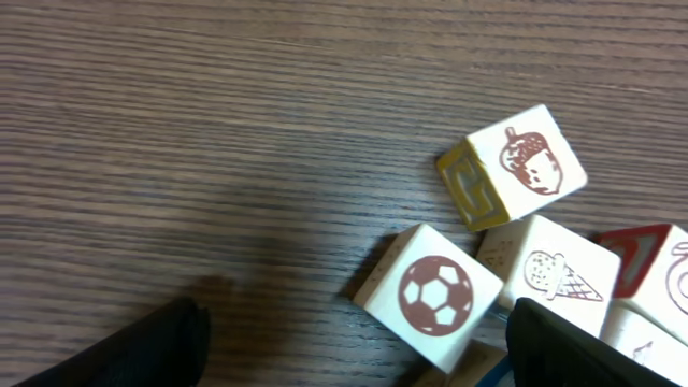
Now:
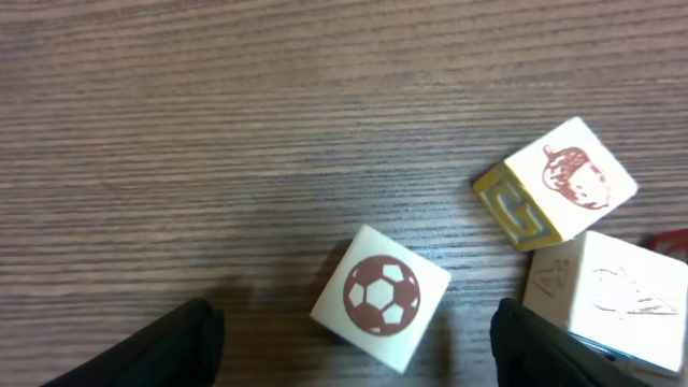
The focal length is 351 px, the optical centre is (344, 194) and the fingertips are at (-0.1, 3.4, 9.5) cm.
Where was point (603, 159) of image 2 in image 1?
[560, 148]
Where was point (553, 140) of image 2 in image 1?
[517, 123]
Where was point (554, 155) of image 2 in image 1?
[515, 137]
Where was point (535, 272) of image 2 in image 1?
[483, 252]
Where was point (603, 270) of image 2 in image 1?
[542, 252]
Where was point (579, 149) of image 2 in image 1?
[540, 136]
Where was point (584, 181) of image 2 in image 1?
[539, 166]
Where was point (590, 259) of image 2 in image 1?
[532, 242]
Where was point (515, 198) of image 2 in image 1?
[472, 176]
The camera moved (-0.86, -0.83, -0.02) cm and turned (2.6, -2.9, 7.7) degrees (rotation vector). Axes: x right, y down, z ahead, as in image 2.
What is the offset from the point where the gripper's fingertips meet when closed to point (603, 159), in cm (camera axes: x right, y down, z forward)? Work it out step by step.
Same point in image 1: (560, 148)
Lens distortion: small
Without the rotation = (560, 148) rotated by (-2.6, 2.9, -7.7) degrees = (576, 132)
Shift in x = 576 - 603 = -27 px
Pixels from centre = 576 - 344 = 232 px
Depth = (focal length * move right - pixels from centre * move ahead) / shift = (351 * (-0.86) - 232 * (-0.02)) / (-27) = (-301.86 - (-4.64)) / (-27) = -297.22 / (-27) = 11.0 cm
Right of the camera = (x - centre x) * depth / focal length = (603 - 344) * 11.0 / 351 = 8.1 cm
Down from the camera = (y - centre y) * depth / focal length = (159 - 194) * 11.0 / 351 = -1.1 cm
From the fingertips = (right, down, depth) - fingertips = (8.1, -1.1, 11.0) - (-0.1, 3.4, 9.5) = (8.2, -4.5, 1.5) cm
Between the fingers? no
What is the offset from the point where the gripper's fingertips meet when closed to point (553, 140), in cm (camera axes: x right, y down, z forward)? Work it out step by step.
Same point in image 1: (517, 123)
Lens distortion: small
Without the rotation = (517, 123) rotated by (-2.6, 2.9, -7.7) degrees = (527, 114)
Shift in x = 527 - 553 = -26 px
Pixels from centre = 527 - 344 = 183 px
Depth = (focal length * move right - pixels from centre * move ahead) / shift = (351 * (-0.86) - 183 * (-0.02)) / (-26) = (-301.86 - (-3.66)) / (-26) = -298.2 / (-26) = 11.5 cm
Right of the camera = (x - centre x) * depth / focal length = (553 - 344) * 11.5 / 351 = 6.8 cm
Down from the camera = (y - centre y) * depth / focal length = (140 - 194) * 11.5 / 351 = -1.8 cm
From the fingertips = (right, down, depth) - fingertips = (6.8, -1.8, 11.5) - (-0.1, 3.4, 9.5) = (6.9, -5.2, 2.0) cm
Between the fingers? no
